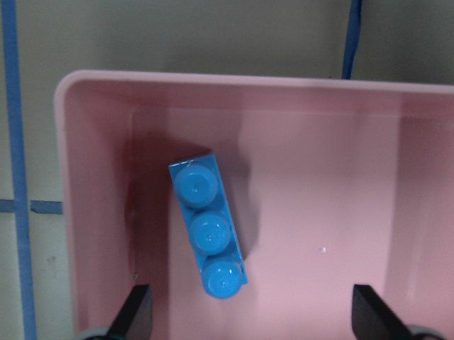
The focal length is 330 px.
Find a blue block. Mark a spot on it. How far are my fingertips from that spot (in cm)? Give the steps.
Where the fingertips would meet: pixel (254, 289), depth: about 16.0 cm
Blue block: pixel (196, 176), depth: about 19.5 cm
Forward = object depth - fingertip depth = 19.5 - 16.0 = 3.5 cm
Right of the fingertips: about -3.2 cm
Down from the fingertips: about -5.4 cm
Distance = sqrt(forward^2 + right^2 + down^2) = sqrt(3.5^2 + (-3.2)^2 + (-5.4)^2) = 7.2 cm
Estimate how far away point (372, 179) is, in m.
0.26
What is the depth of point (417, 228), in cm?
27.2
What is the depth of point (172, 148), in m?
0.25
